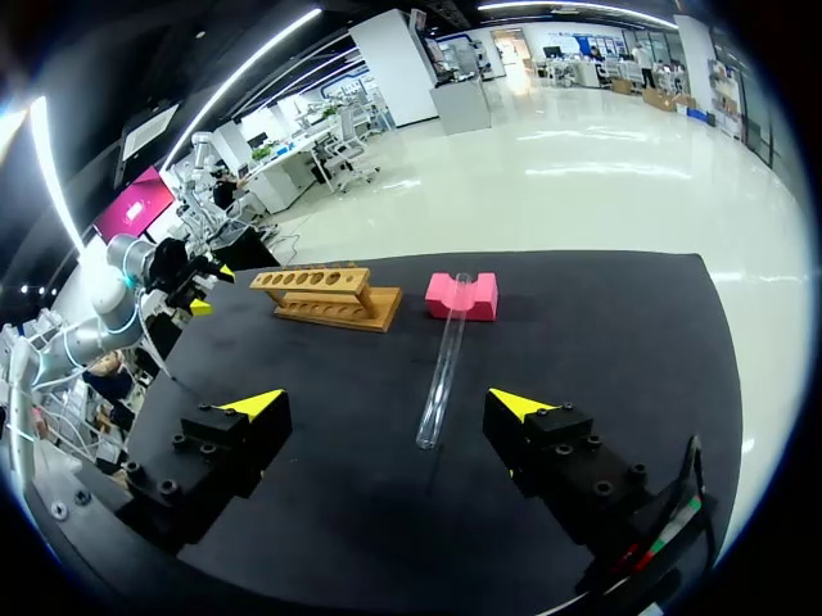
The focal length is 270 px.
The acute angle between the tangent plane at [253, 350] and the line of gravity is 90 deg.
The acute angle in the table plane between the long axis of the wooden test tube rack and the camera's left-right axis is 15 deg.
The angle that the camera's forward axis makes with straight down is 44 deg.
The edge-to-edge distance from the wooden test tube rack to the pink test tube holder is 0.05 m.
